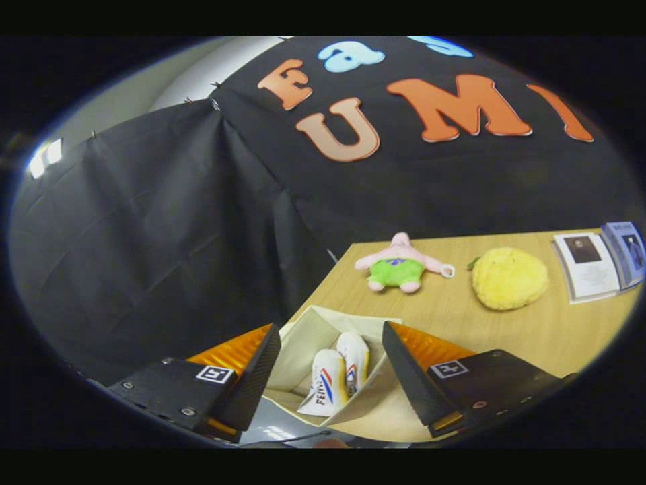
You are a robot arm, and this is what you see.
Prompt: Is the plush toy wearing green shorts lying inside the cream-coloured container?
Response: No, the plush toy is lying on the table outside the container.

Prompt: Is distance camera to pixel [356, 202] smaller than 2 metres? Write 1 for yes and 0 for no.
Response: 1

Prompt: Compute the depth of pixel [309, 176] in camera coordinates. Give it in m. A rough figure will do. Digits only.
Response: 0.95

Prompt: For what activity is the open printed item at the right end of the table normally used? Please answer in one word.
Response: Reading

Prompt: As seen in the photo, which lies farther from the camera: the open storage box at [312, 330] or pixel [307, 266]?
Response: pixel [307, 266]

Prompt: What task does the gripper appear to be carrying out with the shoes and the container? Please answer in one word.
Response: Storing

